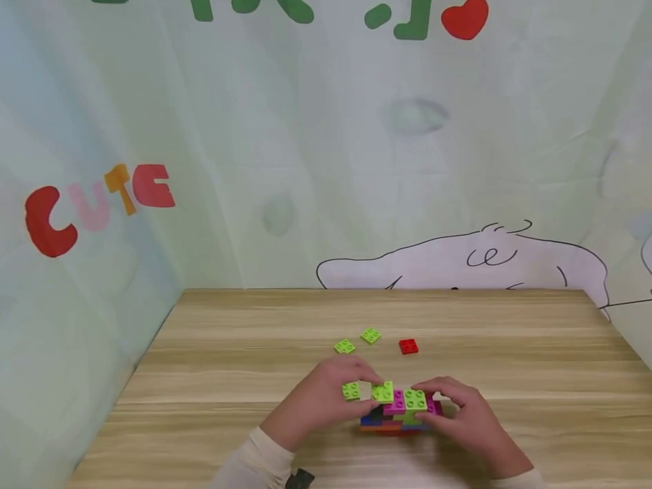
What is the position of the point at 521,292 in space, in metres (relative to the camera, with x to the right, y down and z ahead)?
(0.482, 0.130, 0.793)

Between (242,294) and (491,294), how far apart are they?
1.963 ft

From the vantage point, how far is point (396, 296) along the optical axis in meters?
0.79

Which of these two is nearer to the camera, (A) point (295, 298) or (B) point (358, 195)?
(B) point (358, 195)

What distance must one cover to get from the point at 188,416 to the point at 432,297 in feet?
1.81

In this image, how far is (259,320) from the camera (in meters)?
0.73

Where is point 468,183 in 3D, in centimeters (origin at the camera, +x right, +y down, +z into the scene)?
(28.0, -13.3, 64.4)

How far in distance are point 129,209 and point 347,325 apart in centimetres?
47.9

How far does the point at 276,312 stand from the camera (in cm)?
75.4

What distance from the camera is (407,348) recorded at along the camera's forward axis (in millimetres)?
669

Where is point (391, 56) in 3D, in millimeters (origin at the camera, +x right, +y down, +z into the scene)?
(102, -325, 519)

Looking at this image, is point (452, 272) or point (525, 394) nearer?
point (525, 394)

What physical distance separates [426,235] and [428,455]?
444 millimetres

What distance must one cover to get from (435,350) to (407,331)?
71 mm

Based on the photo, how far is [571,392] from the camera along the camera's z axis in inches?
22.57

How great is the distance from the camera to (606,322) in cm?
70.8

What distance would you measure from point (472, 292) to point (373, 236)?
11.95 inches

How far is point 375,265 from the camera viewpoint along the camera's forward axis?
78.3 centimetres

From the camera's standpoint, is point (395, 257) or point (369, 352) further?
point (395, 257)

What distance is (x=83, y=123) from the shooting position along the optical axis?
511 mm

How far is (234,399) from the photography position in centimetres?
59.5
